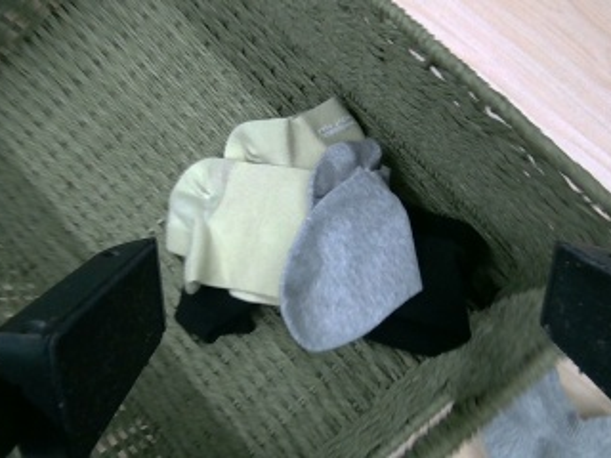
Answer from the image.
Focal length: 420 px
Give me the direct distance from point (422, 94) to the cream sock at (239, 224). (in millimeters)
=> Looks like 127 millimeters.
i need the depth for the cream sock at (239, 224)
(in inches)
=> That's 9.9 inches.
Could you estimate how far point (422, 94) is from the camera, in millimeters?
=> Around 192 millimeters.
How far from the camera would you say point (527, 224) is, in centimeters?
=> Approximately 20.0 centimeters.
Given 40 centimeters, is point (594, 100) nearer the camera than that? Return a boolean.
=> true
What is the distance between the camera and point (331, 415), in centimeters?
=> I'd estimate 26.3 centimeters.
